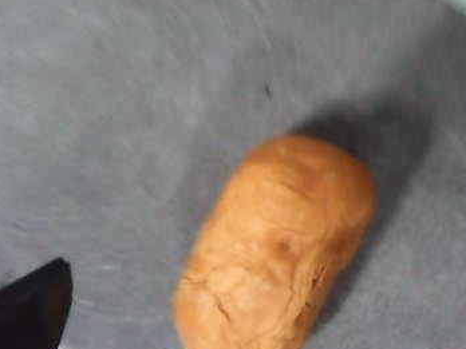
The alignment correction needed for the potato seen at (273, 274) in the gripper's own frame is 4 mm to the left and 37 mm down.
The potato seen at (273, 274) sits 65 mm from the gripper's fingertips.
